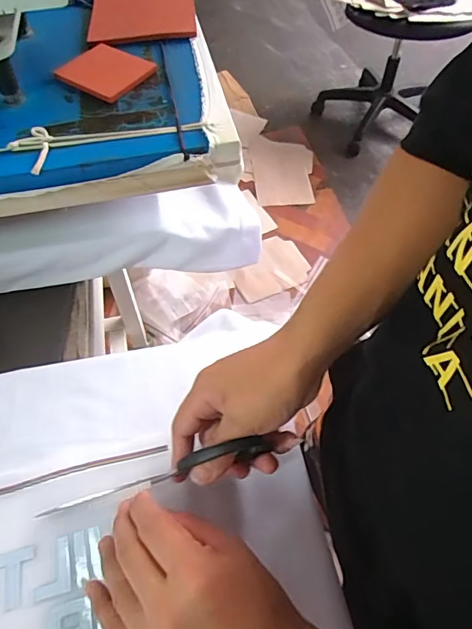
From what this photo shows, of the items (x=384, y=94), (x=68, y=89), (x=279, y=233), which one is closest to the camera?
(x=68, y=89)

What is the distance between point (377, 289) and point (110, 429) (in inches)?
9.90

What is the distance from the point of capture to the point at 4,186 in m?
0.414

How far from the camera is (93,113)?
0.454 metres

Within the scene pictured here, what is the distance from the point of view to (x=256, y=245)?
57.2 centimetres

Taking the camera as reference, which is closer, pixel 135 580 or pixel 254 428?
pixel 135 580

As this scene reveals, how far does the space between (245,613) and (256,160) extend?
1735mm

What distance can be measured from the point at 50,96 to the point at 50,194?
0.129 meters

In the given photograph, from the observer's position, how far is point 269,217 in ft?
5.441

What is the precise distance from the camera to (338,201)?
172.6 cm

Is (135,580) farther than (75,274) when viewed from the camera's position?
No

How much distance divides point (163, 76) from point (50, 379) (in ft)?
1.132

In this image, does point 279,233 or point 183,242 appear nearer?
point 183,242

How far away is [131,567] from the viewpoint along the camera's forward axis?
29.5 cm

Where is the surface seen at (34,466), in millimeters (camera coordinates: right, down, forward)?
(-166, 121, 392)

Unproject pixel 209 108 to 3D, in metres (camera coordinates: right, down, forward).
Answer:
(-0.028, -0.216, 0.452)

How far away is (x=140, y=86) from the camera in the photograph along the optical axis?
473mm

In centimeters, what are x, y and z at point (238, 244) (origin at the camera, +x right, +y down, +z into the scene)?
(0.2, -9.0, 56.2)

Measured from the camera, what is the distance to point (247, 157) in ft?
5.911

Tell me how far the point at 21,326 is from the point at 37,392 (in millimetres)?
236

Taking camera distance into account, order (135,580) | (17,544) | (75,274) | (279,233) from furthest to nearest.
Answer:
(279,233), (75,274), (17,544), (135,580)

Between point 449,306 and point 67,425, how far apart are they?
316 millimetres

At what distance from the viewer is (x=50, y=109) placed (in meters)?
0.451
